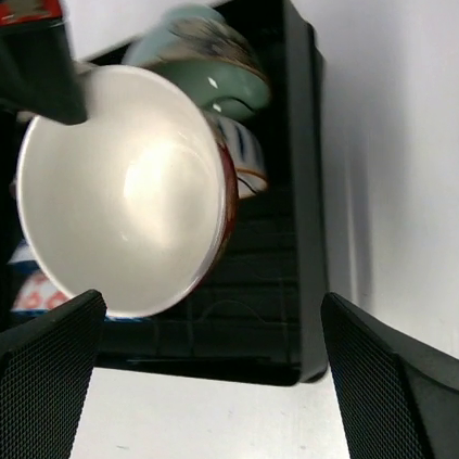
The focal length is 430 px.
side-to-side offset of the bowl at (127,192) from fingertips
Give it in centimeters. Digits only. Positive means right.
-5.5
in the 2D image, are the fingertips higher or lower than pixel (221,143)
lower
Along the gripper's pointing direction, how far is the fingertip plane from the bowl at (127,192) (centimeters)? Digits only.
10.3
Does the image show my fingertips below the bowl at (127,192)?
yes
